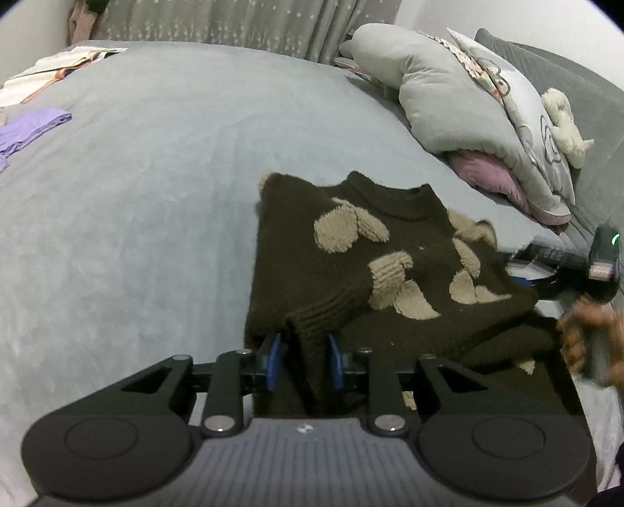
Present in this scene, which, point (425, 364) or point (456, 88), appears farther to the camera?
point (456, 88)

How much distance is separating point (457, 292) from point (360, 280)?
115 millimetres

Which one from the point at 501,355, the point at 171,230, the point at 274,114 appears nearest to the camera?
the point at 501,355

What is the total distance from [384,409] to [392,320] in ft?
0.475

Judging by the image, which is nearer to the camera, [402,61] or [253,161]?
[253,161]

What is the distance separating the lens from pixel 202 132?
1.230ft

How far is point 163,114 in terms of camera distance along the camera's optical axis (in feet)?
1.293

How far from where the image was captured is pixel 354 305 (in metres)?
0.189

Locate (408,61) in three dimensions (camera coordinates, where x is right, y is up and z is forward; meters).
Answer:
(0.298, 0.606, 0.644)

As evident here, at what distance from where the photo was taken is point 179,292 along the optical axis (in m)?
0.205

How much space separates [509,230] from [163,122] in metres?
0.674

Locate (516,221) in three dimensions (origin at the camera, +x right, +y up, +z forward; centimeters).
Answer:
(49.8, 11.5, 54.9)

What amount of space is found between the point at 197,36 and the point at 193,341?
7.708ft

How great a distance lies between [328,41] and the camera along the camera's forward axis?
1.745 metres

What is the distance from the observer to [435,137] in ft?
1.971

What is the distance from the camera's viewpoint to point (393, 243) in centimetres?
27.9

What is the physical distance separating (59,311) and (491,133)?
2.578ft

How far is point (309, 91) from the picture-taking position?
0.690 m

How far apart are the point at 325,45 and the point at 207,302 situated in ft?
7.823

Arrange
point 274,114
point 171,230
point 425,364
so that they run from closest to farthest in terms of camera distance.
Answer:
1. point 425,364
2. point 171,230
3. point 274,114

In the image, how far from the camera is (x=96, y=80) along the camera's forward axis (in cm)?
47.1

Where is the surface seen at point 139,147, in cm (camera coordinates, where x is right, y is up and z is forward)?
(-21.9, 16.2, 31.3)
